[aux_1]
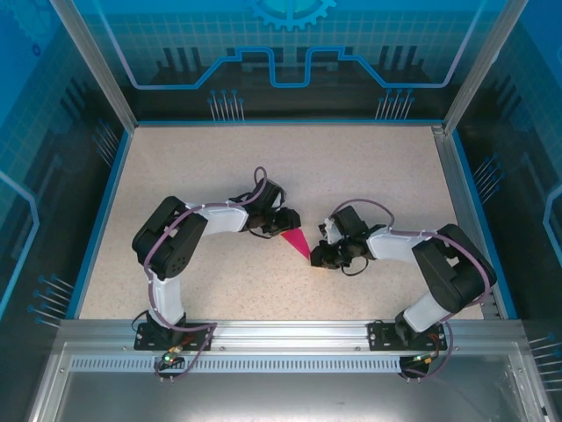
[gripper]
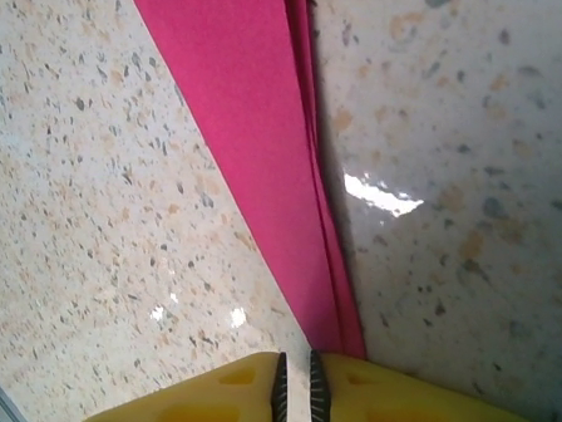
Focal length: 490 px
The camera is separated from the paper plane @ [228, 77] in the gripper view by 8.7 cm.
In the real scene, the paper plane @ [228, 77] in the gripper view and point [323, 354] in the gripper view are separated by 5.2 cm, point to point.
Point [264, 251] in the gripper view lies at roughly 9.4 cm from the camera.
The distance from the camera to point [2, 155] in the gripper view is 17.3 cm.
